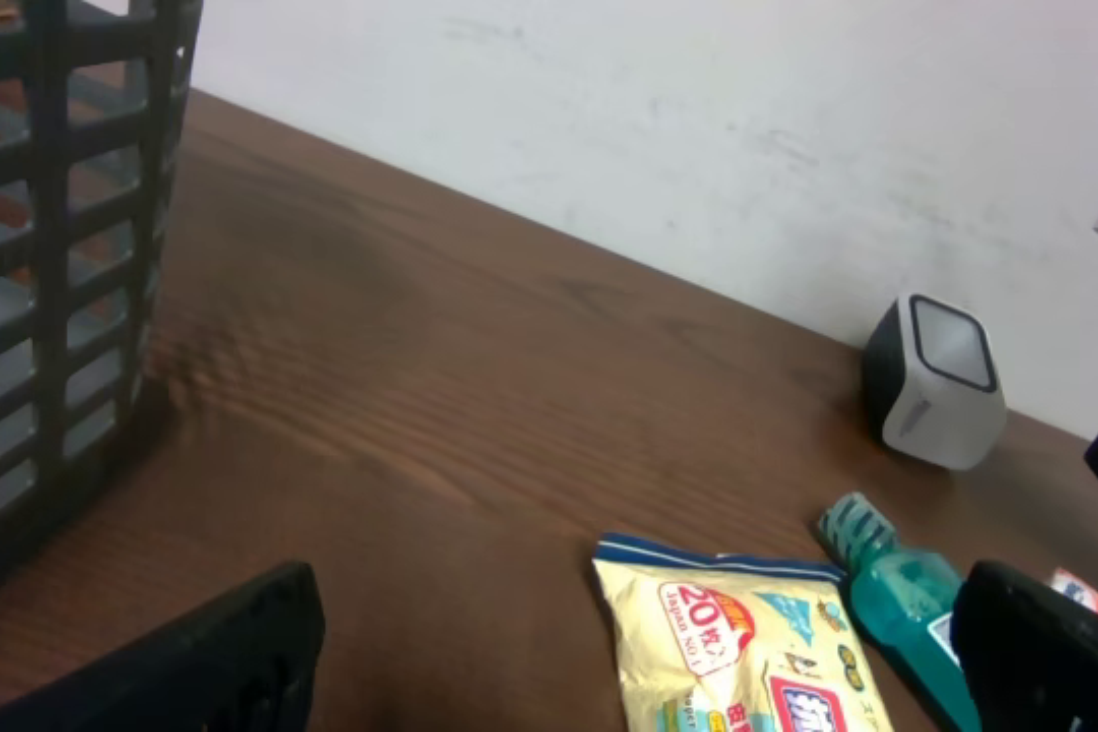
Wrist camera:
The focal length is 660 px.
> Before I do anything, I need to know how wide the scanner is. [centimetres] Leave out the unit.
11.8
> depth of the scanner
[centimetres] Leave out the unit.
48.1
